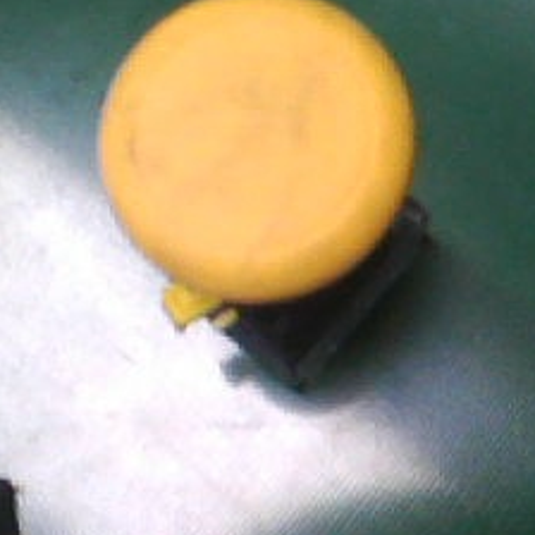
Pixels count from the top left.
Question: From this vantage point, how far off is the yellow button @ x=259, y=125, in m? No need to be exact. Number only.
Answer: 0.13

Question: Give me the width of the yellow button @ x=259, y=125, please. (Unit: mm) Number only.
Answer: 36

